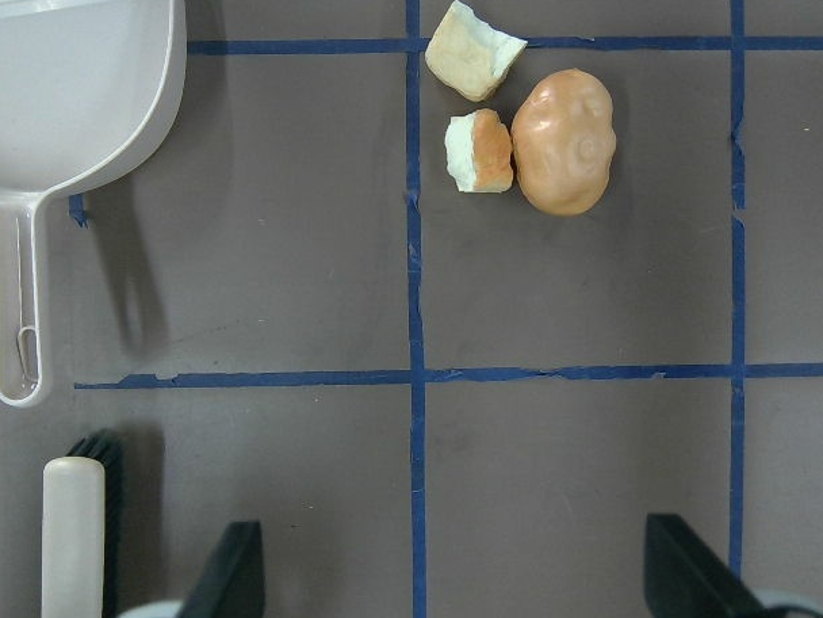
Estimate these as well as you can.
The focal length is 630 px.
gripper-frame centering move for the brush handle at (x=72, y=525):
Left by 22.6 cm and down by 11.2 cm
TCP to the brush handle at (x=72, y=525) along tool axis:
23.5 cm
